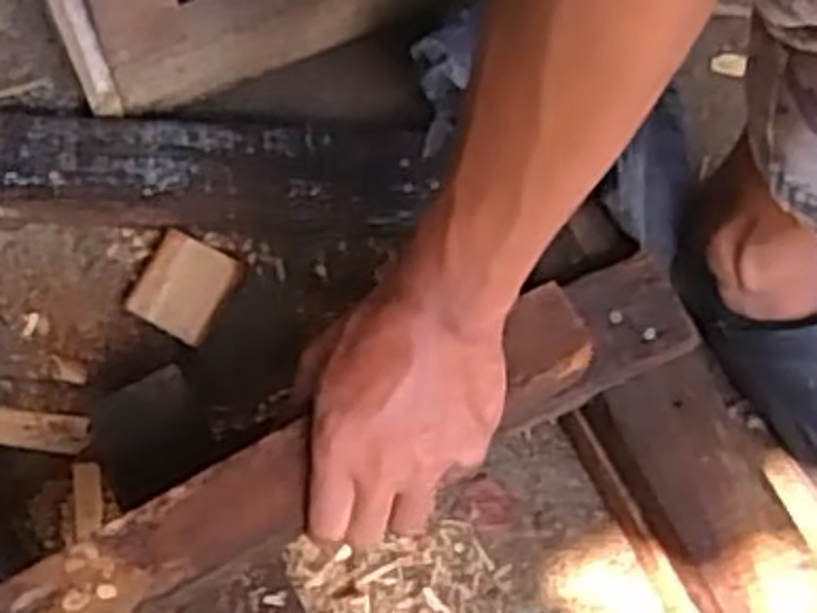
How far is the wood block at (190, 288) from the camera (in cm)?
75.3
